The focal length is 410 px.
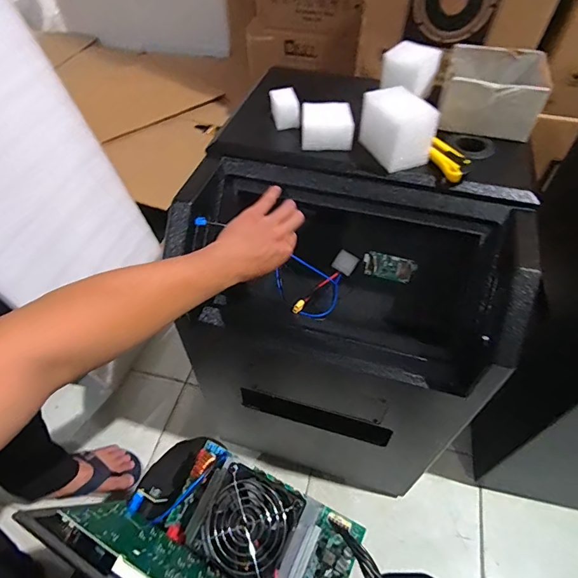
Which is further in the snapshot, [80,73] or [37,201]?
[80,73]

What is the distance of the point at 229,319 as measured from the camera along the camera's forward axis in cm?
69.0

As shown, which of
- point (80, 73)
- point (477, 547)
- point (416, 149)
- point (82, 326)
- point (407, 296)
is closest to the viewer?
point (82, 326)

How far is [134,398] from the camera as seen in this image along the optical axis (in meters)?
1.152

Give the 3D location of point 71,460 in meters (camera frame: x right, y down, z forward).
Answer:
(-0.487, 0.385, 0.913)

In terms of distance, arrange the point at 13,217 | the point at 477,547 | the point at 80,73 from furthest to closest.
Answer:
the point at 80,73
the point at 477,547
the point at 13,217

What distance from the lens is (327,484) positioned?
0.970 meters

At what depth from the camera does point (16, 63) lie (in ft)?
2.552

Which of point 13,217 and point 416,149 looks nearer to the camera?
point 416,149

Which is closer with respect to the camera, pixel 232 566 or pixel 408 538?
pixel 232 566

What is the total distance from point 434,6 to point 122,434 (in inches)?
50.17

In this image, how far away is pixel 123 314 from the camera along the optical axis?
37.5 cm

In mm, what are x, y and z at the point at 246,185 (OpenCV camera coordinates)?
(-63, -152, 601)

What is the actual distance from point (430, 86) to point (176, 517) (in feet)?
2.320

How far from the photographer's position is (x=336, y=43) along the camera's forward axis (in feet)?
4.389

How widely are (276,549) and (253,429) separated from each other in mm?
686

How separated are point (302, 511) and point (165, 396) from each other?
2.772ft

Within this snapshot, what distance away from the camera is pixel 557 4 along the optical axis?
834 mm

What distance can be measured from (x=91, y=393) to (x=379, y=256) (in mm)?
916

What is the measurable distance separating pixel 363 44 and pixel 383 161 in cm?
65.0

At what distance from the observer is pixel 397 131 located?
499 mm

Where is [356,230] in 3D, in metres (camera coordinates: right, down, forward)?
(0.114, -0.098, 0.686)

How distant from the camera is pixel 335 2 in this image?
126.0 centimetres
